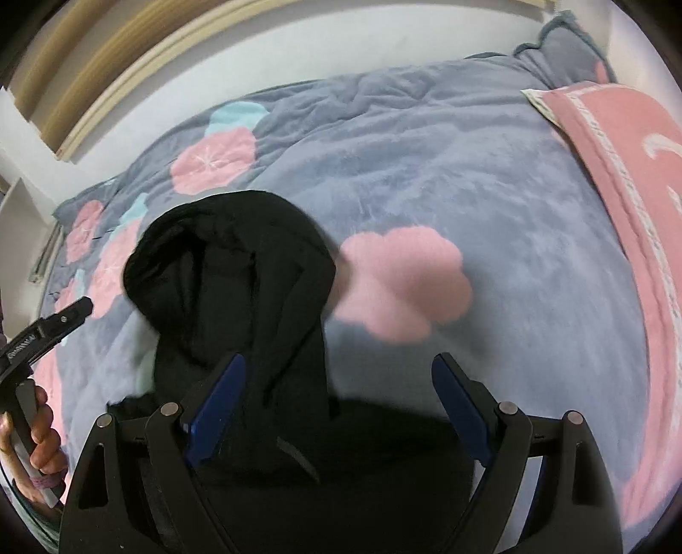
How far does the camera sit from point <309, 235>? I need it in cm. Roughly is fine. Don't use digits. twenty-four centimetres
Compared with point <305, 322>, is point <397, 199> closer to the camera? no
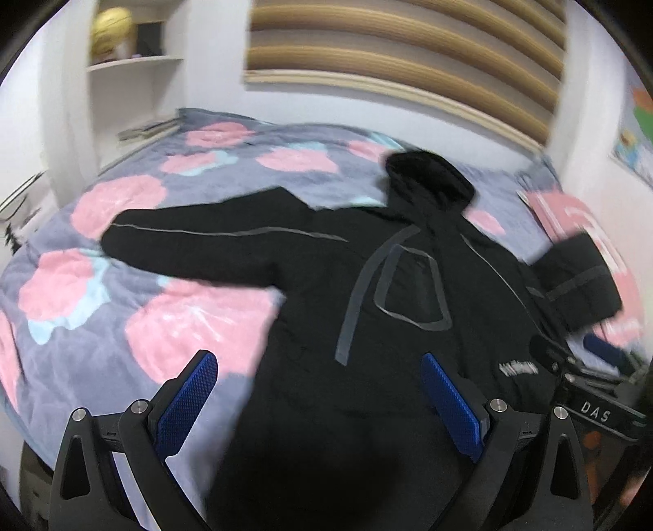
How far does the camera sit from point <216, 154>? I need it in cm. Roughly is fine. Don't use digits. sixty-nine centimetres
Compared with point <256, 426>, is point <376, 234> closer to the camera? no
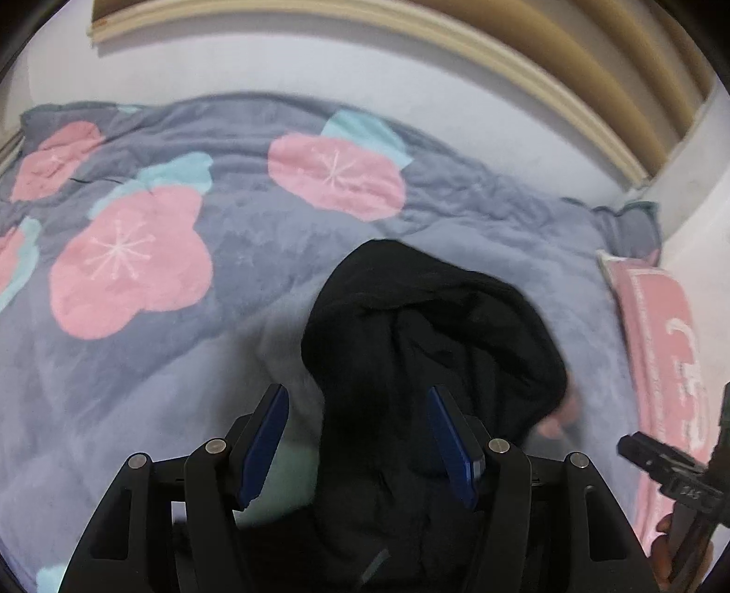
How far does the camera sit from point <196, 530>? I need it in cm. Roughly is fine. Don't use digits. four centimetres
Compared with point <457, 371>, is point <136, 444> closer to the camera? yes
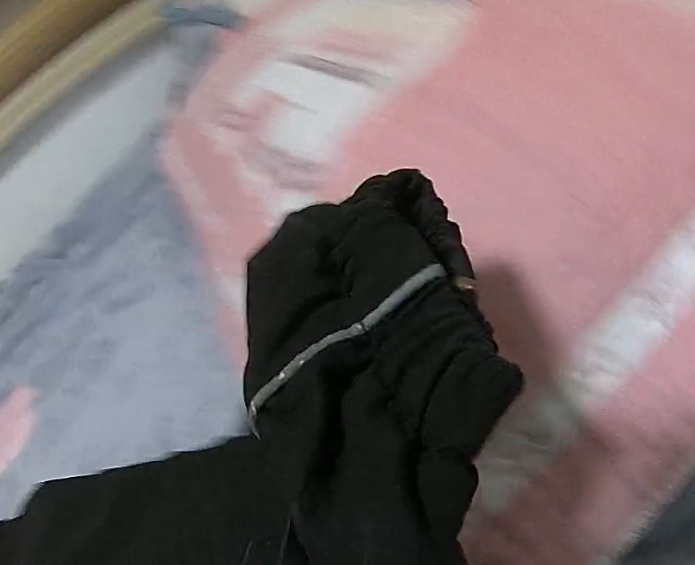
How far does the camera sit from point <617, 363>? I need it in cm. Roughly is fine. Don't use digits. fourteen centimetres
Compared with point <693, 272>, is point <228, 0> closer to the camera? no
